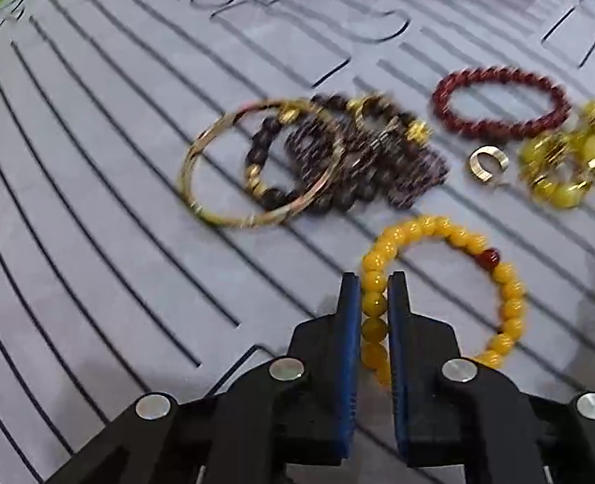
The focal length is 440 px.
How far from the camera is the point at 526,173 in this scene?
163mm

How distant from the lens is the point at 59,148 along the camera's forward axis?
168 millimetres

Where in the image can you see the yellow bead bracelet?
(487,271)

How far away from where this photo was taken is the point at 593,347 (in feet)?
0.43

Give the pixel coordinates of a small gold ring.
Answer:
(487, 165)

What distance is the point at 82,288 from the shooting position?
0.14m

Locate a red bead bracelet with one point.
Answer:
(501, 79)

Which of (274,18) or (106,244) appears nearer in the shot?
(106,244)

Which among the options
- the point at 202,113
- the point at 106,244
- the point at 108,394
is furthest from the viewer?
the point at 202,113

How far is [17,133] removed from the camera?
0.17 meters

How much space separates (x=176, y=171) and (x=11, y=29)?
16.8cm

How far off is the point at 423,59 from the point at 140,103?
5.35 inches

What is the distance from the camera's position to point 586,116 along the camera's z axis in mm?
173

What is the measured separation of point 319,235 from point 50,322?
0.10m

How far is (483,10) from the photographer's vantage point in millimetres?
215

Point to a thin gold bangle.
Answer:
(192, 172)

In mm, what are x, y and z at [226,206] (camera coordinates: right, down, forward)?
(-26, -12, 159)

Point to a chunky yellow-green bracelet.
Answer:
(565, 165)

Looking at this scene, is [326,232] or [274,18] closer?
[326,232]

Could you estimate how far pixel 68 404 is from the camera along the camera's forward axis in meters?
0.13

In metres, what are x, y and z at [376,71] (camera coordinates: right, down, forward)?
(0.035, -0.078, 0.188)

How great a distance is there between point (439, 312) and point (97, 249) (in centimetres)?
12.3
